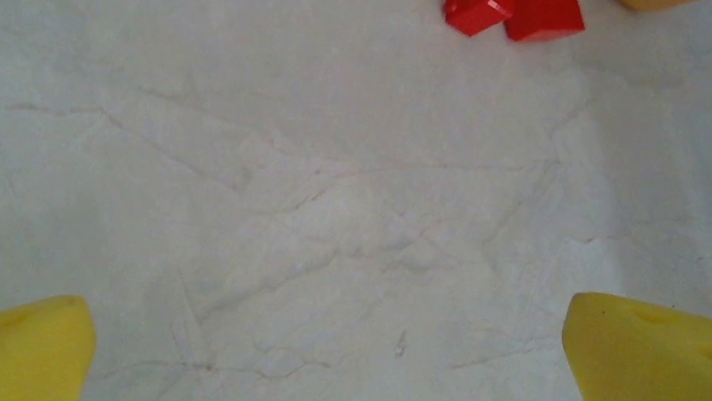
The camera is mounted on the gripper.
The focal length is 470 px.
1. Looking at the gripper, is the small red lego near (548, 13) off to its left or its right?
From what I can see, right.
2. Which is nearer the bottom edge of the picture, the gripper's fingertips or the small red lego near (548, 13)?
The gripper's fingertips are nearer the bottom of the picture than the small red lego near (548, 13).
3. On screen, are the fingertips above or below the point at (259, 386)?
The fingertips appear above the point at (259, 386) in the shot.
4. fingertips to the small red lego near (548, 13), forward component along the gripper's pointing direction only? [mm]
The small red lego near (548, 13) is 216 millimetres ahead.
